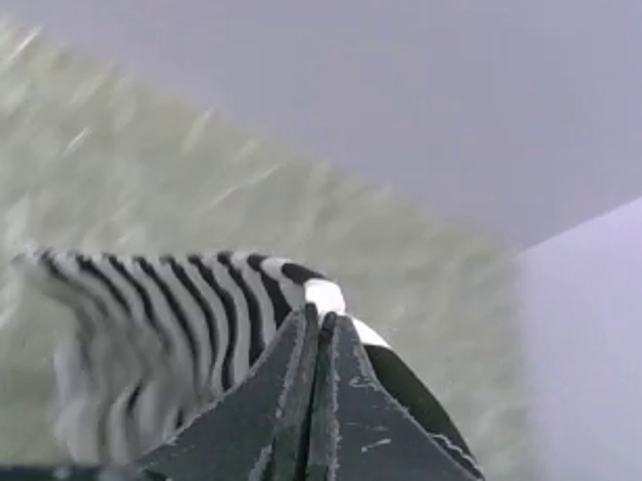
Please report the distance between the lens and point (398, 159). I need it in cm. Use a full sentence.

From where the picture was taken, point (398, 159) is about 91.5 cm away.

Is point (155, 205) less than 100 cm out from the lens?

yes

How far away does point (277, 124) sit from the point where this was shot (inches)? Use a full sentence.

The estimated depth of point (277, 124) from the camera is 33.7 in.

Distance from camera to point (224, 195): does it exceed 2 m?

no

